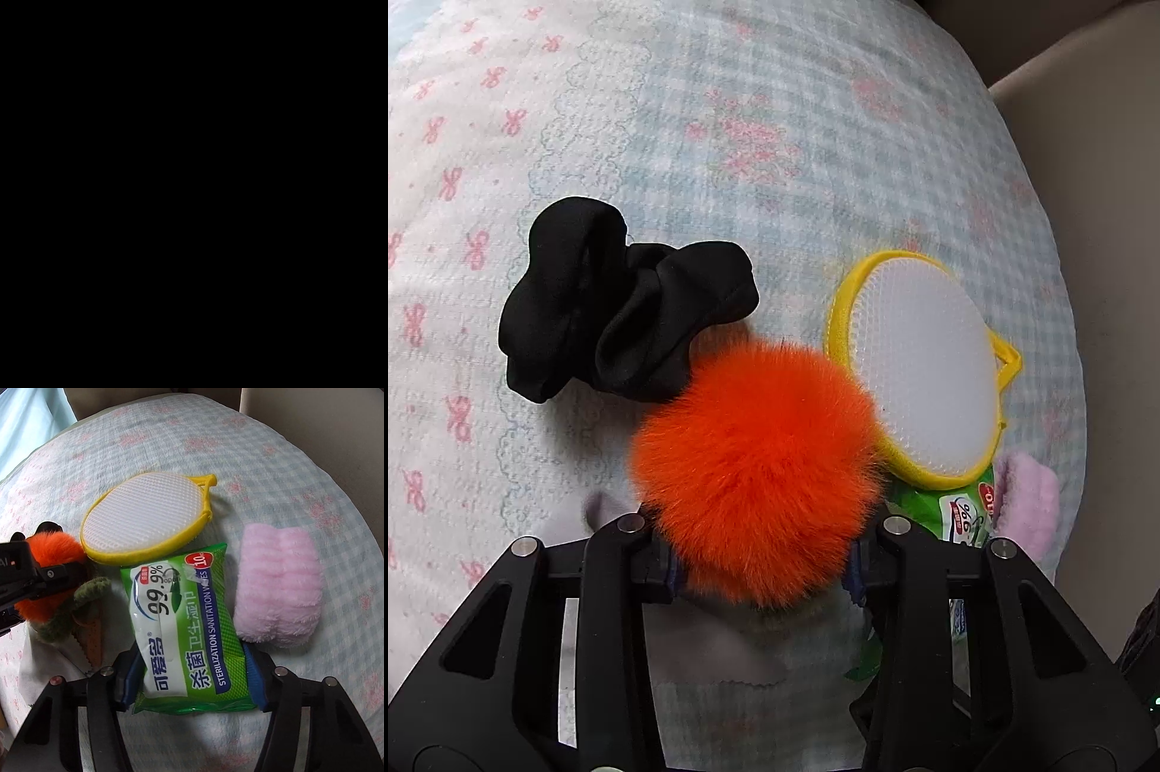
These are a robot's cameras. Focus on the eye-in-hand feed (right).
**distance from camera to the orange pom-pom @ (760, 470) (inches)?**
approximately 3.0in

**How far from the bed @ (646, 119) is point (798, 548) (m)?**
approximately 0.168m

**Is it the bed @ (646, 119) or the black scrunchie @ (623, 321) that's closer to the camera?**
the black scrunchie

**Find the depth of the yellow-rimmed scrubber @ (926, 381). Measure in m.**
approximately 0.145m

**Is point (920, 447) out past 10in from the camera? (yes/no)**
no

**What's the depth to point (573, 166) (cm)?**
approximately 10.8cm

